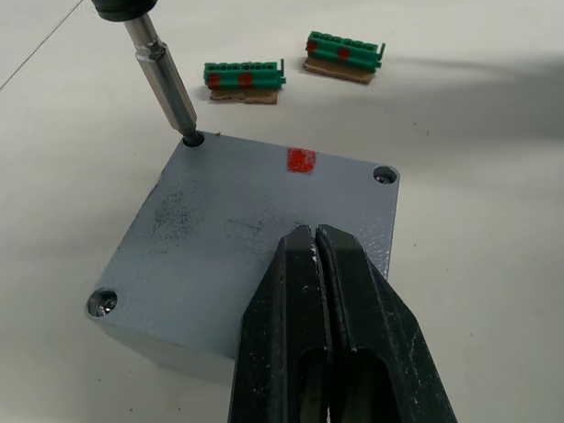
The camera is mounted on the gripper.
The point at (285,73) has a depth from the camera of 0.25 m.
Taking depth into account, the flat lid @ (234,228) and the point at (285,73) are 0.18 m apart.
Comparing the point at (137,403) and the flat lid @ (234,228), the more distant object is the point at (137,403).
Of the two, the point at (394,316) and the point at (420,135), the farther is the point at (420,135).
